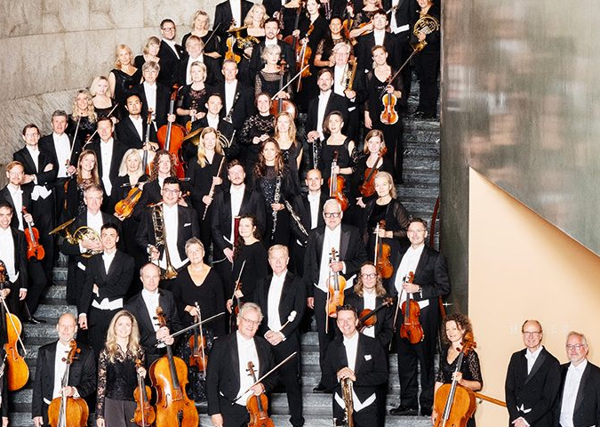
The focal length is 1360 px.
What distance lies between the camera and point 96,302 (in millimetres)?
9417

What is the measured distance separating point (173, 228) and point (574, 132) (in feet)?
13.4

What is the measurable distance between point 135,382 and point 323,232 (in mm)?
1725

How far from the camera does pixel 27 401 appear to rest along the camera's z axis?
31.8 feet

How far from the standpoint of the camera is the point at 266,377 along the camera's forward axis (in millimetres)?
8926

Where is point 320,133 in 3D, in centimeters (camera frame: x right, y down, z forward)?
(16, -62, 1063)

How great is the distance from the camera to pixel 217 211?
971 centimetres

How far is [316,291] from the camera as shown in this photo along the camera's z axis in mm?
9428

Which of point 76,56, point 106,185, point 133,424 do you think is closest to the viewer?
point 133,424

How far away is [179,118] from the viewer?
1130 centimetres

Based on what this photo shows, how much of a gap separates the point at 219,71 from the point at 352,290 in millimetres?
3276

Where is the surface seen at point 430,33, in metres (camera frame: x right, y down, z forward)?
(1.17, -1.61, 12.06)

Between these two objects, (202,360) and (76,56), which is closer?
(202,360)

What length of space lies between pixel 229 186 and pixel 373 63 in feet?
6.88

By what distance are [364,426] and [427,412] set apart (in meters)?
0.85

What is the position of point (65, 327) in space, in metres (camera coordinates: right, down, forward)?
(-1.47, 0.72, 8.60)

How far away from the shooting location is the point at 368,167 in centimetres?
1021

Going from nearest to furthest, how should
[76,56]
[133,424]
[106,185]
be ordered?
[133,424], [106,185], [76,56]

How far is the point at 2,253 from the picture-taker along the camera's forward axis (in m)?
9.73

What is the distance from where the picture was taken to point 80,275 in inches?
381

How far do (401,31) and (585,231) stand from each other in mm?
6287

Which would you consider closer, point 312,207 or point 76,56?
point 312,207
